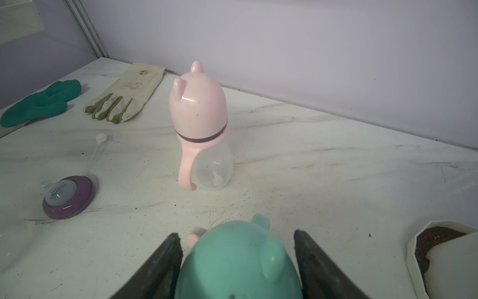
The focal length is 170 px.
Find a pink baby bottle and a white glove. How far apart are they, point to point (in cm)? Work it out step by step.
Pink baby bottle: at (198, 109), depth ≈ 17.0 cm
White glove: at (123, 100), depth ≈ 44.4 cm
Gap across the image ≈ 27.2 cm
Depth gap = 44.4 - 17.0 = 27.4 cm
Distance = sqrt(gap across the image^2 + depth gap^2) = sqrt(27.2^2 + 27.4^2) = 38.6 cm
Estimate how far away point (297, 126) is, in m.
0.395
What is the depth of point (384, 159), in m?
0.337
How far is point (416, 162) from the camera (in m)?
0.333
